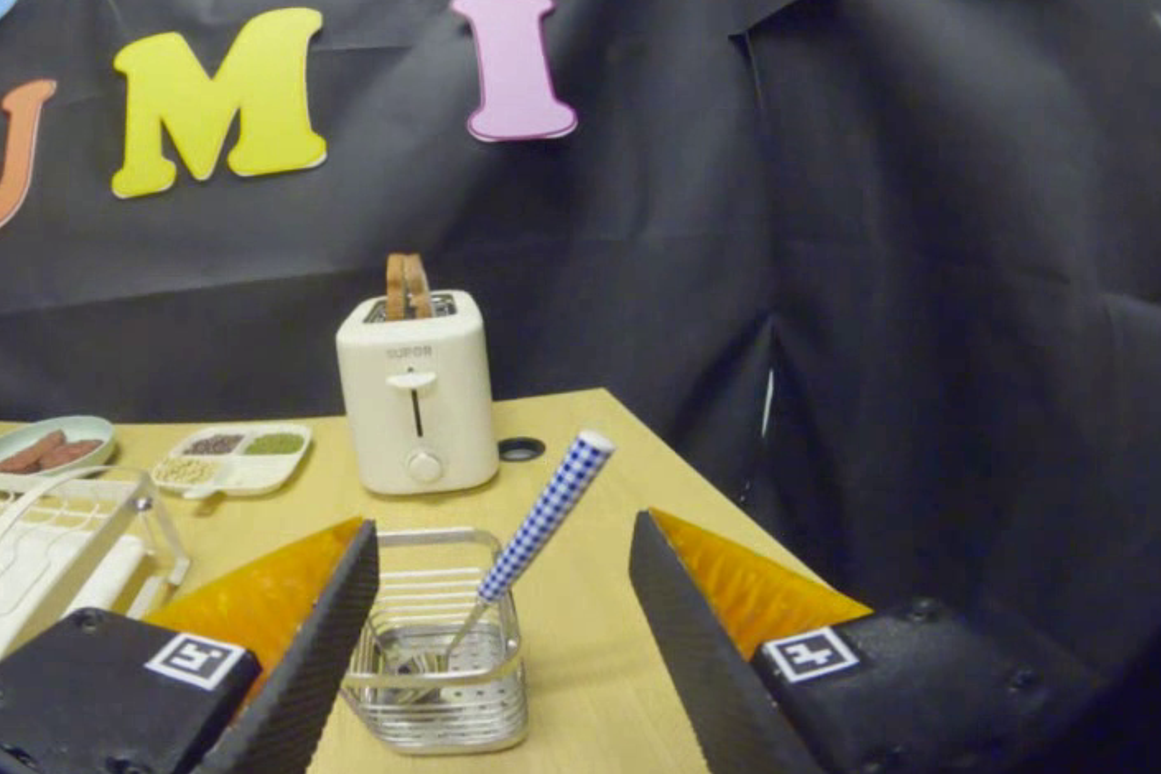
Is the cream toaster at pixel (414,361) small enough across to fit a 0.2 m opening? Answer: yes
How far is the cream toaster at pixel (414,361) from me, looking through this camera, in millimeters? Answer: 404 mm
